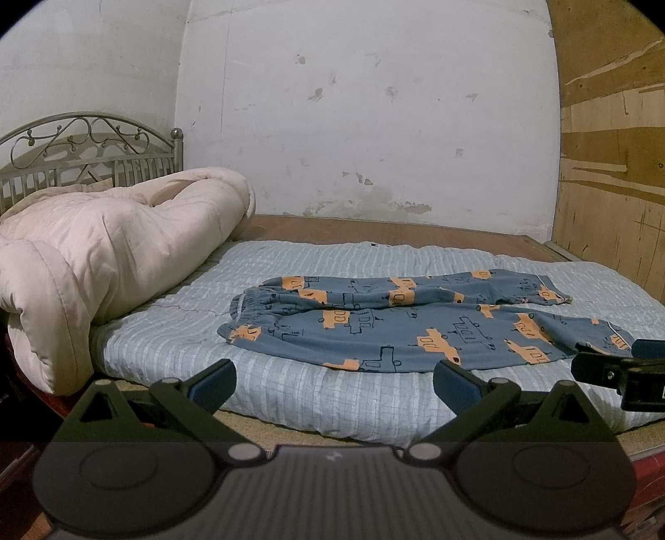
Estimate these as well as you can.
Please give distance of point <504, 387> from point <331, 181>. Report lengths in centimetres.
165.0 centimetres
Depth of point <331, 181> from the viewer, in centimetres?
161.6 centimetres
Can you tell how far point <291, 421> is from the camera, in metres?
0.286 metres
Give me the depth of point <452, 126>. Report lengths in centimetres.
137.1 centimetres
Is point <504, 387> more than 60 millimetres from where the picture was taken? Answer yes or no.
Yes
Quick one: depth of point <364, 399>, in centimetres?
27.4 centimetres
